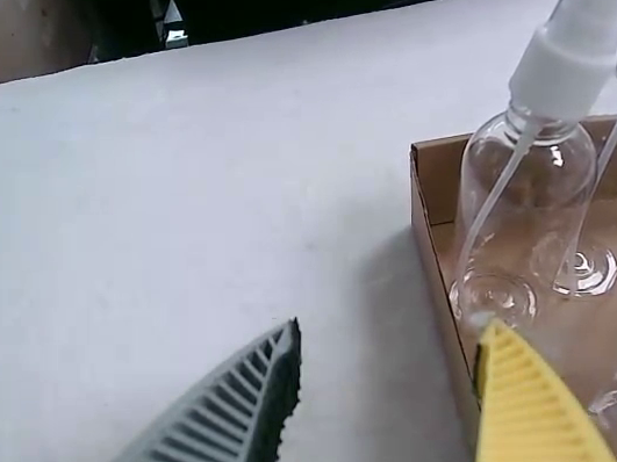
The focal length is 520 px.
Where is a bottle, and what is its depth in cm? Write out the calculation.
Pixel: (529, 161)
Edge pixels: (477, 130), (595, 164)
Size in the image = sqrt((595 - 477)^2 + (164 - 130)^2) = 123 px
Actual size ≈ 4.1 cm
Depth = focal length * actual size / size in the image = 520 * 4.1 / 123 = 17.3 cm
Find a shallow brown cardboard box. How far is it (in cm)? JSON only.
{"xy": [436, 159], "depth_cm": 23.8}
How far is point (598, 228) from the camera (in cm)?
25.7
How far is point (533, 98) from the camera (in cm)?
15.8
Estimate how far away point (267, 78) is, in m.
0.371
